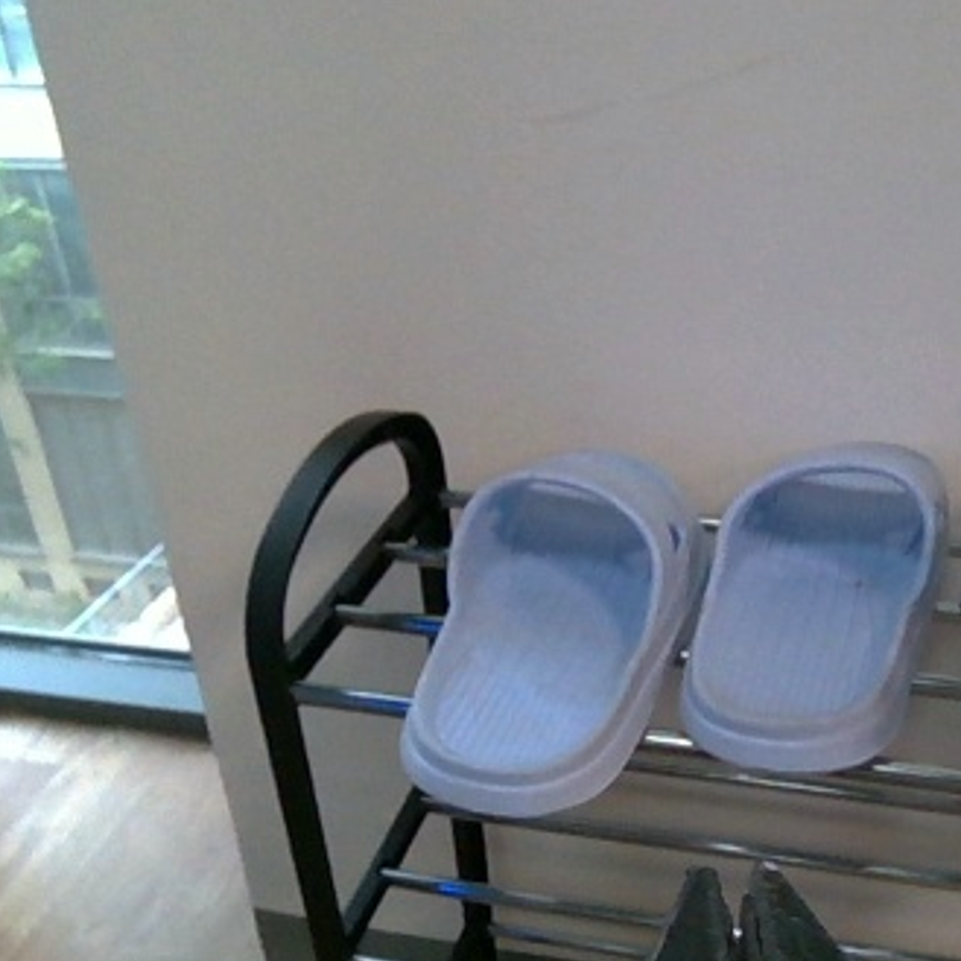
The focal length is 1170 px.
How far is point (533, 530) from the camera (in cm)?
49.2
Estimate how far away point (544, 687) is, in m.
0.45
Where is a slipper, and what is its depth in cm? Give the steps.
Location: (831, 544)
Opposite edges: (710, 580), (920, 629)
Size in pixels = √((920 − 710)² + (629 − 580)²) = 216 px
True size ≈ 8.5 cm
Distance from the camera = focal length × true size / size in pixels = 1170 × 8.5 / 216 = 46.0 cm
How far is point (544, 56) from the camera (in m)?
0.48
